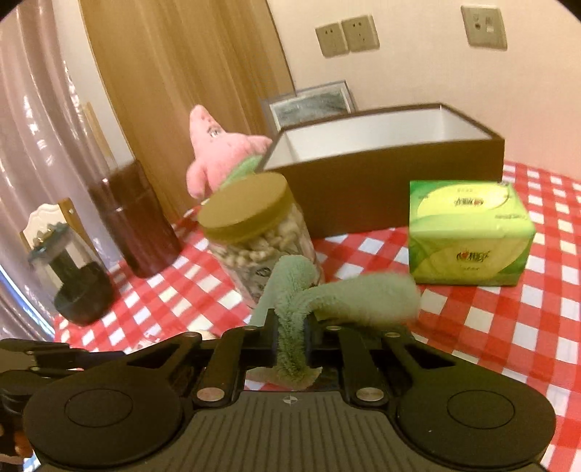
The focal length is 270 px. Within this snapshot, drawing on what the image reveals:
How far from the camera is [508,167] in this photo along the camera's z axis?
1.291ft

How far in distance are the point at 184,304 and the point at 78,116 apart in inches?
48.75

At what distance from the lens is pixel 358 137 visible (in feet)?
1.676

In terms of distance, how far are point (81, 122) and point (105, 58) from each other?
2.774 feet

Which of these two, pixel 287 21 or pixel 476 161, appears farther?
pixel 287 21

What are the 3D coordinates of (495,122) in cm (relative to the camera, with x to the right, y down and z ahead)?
(42.6, -26.6, 39.2)

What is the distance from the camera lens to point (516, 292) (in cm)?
21.6

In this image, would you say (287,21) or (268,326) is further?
(287,21)

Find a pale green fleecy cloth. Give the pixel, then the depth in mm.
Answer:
(345,298), 121 mm

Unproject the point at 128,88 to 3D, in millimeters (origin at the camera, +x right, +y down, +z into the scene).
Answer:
(-340, -344, 424)

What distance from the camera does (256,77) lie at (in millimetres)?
624

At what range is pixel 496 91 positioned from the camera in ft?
1.143

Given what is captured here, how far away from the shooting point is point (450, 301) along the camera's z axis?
0.799ft

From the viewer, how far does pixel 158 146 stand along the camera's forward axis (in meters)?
0.520

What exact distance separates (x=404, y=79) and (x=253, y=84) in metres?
0.389

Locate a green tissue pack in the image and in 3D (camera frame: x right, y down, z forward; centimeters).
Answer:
(468, 236), at (16.3, -1.4, 20.8)

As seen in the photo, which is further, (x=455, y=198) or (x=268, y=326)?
(x=455, y=198)

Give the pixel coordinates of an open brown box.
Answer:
[381, 189]

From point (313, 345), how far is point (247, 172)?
0.468 meters

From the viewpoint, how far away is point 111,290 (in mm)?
418
